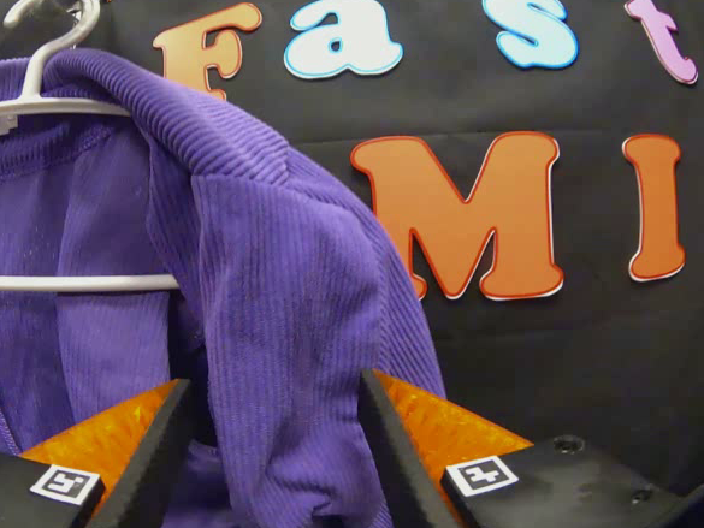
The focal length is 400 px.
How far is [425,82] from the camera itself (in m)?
0.658

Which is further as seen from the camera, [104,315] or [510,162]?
[510,162]

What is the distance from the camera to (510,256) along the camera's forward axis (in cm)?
63.9

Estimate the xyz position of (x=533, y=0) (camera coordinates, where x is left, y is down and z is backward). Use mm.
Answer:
(-457, -619, -592)

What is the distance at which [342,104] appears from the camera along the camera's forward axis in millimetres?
682

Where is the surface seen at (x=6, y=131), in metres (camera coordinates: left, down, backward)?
(0.180, -0.075, -0.131)

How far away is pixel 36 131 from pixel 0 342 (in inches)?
5.41

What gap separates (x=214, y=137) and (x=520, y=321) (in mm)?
651

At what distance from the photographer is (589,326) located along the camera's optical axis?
0.623 metres

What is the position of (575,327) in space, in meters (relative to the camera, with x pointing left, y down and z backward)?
(-0.427, 0.147, -0.629)

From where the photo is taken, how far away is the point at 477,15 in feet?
2.066

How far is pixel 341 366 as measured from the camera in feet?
0.567

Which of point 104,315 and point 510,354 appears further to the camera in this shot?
point 510,354

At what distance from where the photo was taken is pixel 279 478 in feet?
0.523

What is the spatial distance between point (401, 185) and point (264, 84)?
37.7 cm

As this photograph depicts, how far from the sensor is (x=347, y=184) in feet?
2.230

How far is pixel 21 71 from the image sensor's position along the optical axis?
0.124 meters

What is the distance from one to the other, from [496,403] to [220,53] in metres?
1.033

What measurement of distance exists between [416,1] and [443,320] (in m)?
0.752

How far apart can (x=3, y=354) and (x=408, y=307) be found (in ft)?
0.757

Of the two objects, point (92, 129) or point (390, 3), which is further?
point (390, 3)
